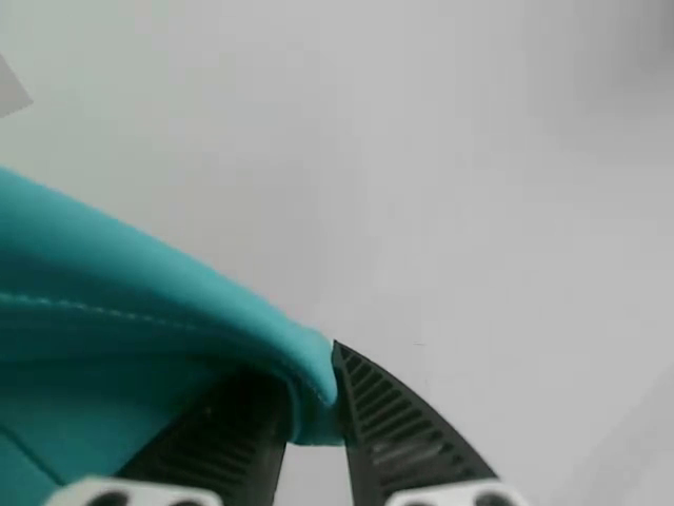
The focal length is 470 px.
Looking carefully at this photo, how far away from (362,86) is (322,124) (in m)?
0.036

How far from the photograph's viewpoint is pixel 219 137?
0.932 feet

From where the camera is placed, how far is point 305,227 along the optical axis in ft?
0.999

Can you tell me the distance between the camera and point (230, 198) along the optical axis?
0.951 ft

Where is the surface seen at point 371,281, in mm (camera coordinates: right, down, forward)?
(17, 19, 322)

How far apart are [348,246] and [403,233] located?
4.1 centimetres

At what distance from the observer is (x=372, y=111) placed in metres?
0.307

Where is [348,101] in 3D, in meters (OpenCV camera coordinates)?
(0.001, -0.096, 0.301)

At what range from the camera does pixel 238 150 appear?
0.943ft

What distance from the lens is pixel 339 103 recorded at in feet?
0.985

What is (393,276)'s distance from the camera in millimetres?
327

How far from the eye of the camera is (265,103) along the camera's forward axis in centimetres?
28.8

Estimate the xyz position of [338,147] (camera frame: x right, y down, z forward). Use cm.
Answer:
(-0.5, -6.8, 30.4)

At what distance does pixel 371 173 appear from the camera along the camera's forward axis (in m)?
0.313
